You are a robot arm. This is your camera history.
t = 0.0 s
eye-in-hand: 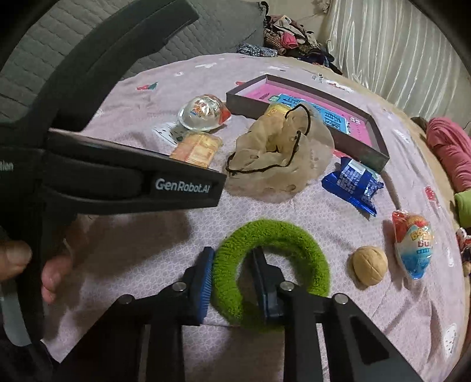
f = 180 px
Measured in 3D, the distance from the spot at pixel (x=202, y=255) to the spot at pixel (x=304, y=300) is 66 millimetres.
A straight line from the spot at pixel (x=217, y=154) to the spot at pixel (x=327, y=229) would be 138 millimetres long.
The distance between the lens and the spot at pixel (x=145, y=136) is 209 millimetres.
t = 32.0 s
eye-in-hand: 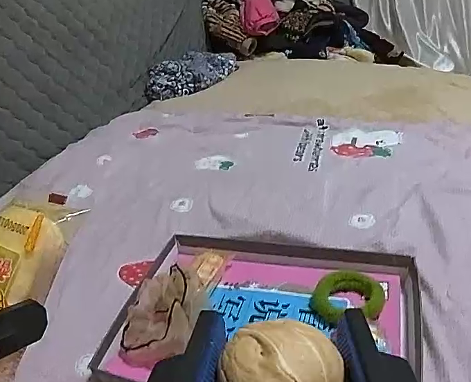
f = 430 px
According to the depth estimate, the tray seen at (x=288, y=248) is 514 millimetres from the camera.
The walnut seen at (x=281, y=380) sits 90 millimetres from the camera.
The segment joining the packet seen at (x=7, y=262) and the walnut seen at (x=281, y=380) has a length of 140 millimetres.
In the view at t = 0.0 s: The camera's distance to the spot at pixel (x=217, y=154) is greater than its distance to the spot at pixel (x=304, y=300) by 129 millimetres.
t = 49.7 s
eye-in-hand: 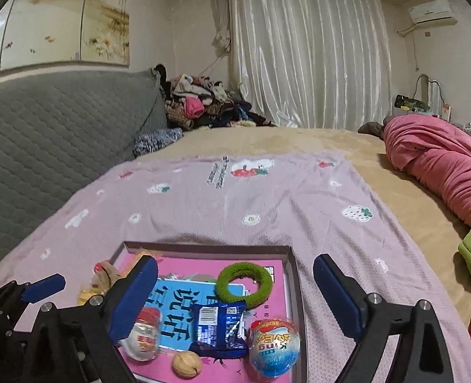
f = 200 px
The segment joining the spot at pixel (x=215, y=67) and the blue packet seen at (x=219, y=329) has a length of 2639 millimetres.
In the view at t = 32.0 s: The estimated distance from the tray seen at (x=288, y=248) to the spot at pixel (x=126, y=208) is 290 millimetres.
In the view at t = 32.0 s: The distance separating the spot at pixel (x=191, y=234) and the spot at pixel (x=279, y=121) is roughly 441 millimetres.
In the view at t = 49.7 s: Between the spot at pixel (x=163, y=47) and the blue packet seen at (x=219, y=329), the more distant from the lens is the spot at pixel (x=163, y=47).
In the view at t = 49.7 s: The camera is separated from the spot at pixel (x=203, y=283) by 282 millimetres.
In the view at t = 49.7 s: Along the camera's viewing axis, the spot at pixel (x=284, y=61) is 1950 millimetres out.
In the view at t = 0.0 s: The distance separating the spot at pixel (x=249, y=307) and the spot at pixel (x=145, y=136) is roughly 229 millimetres.
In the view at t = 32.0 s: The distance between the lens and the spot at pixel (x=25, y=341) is 158 millimetres.
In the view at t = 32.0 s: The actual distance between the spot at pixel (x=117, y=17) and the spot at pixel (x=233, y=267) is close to 1006 millimetres.
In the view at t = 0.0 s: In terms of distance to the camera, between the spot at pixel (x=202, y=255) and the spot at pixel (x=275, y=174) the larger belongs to the spot at pixel (x=275, y=174).
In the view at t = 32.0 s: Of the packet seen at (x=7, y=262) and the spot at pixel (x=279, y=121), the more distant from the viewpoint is the spot at pixel (x=279, y=121).
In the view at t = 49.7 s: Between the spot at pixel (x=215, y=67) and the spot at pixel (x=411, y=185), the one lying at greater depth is the spot at pixel (x=215, y=67).
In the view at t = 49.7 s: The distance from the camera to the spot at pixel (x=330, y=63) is 1929 millimetres.
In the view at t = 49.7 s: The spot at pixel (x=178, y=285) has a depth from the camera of 278 millimetres.
